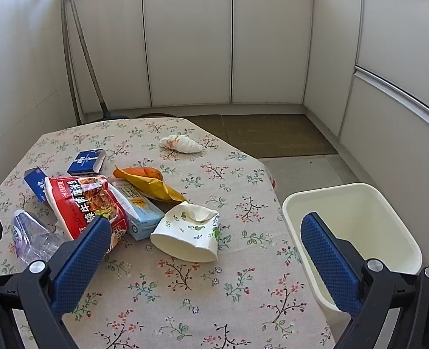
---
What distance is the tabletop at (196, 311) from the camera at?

roughly 24.3 cm

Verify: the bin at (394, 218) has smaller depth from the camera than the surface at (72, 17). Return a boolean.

true

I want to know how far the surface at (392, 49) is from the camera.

roughly 46.6 cm

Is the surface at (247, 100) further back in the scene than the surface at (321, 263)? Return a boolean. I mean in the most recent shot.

true

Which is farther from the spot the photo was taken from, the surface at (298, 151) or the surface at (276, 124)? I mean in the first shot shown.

the surface at (276, 124)

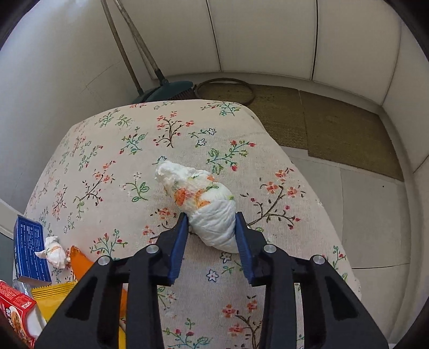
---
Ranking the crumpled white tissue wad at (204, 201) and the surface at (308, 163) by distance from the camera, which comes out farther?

the surface at (308, 163)

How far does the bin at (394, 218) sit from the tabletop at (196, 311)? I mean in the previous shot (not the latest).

roughly 37.1 cm

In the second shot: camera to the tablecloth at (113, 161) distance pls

roughly 17.9 cm

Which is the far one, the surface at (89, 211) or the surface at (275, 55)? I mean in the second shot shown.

the surface at (275, 55)

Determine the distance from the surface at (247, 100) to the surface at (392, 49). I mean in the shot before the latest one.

roughly 77.0 cm

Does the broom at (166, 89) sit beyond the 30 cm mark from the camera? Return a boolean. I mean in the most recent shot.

true

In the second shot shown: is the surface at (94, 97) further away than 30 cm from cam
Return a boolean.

true

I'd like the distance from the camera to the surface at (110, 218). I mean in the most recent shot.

roughly 14.3 cm

